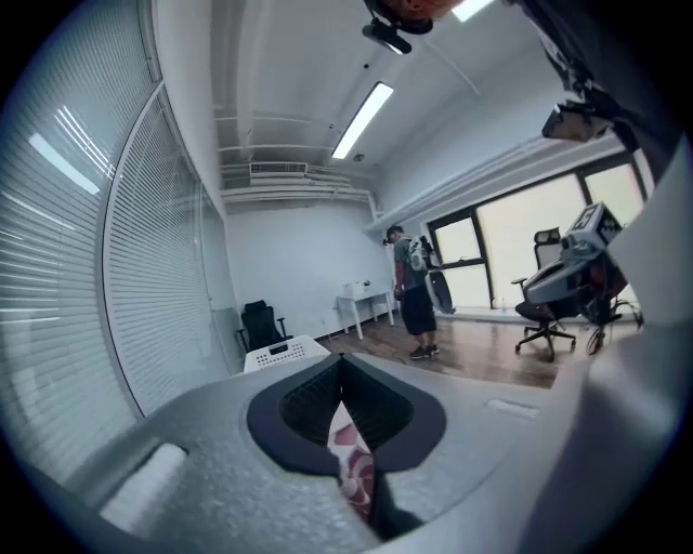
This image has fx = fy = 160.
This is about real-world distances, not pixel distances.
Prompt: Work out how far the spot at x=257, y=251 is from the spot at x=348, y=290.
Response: Taking depth into account, the spot at x=257, y=251 and the spot at x=348, y=290 are 171.4 cm apart.

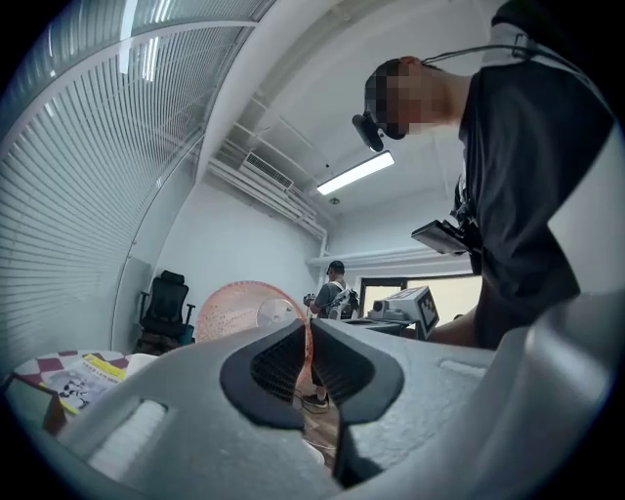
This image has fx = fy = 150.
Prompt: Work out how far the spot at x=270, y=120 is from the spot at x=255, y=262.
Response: Taking depth into account, the spot at x=270, y=120 and the spot at x=255, y=262 are 242.3 cm apart.

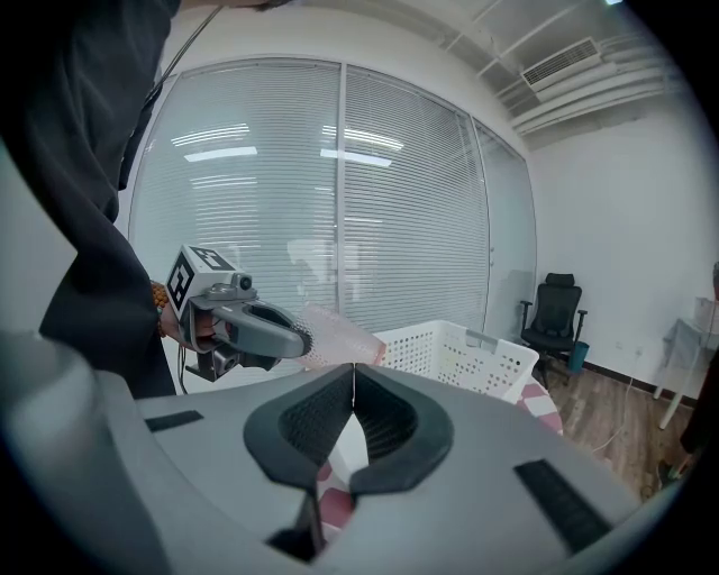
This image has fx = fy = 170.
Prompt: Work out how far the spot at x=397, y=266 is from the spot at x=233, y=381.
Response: Taking depth into account, the spot at x=397, y=266 and the spot at x=233, y=381 are 99.9 cm apart.

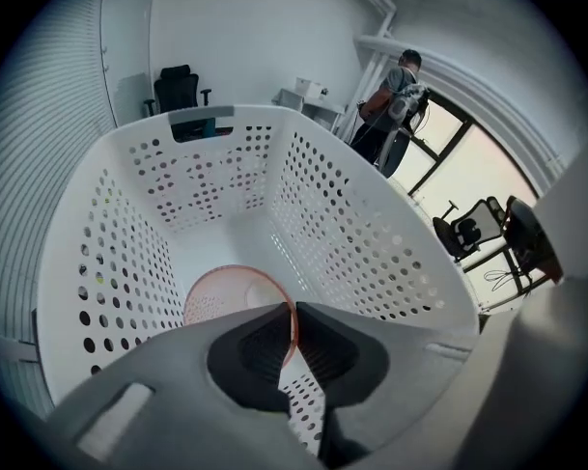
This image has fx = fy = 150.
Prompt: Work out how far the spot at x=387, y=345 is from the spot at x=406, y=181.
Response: Taking depth into account, the spot at x=387, y=345 and the spot at x=406, y=181 are 311.6 cm apart.

